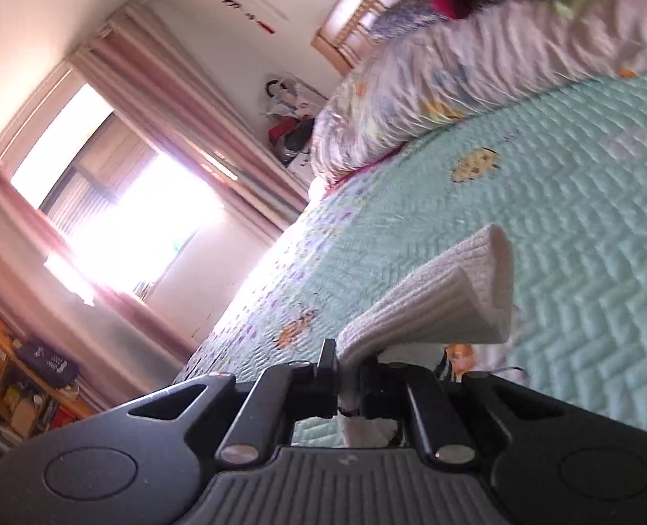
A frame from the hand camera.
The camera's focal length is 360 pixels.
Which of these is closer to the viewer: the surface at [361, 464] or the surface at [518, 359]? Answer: The surface at [361, 464]
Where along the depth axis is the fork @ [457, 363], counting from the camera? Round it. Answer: There isn't a fork in this view.
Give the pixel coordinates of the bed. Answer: [619, 236]
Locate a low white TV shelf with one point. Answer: The camera can't see the low white TV shelf from here.
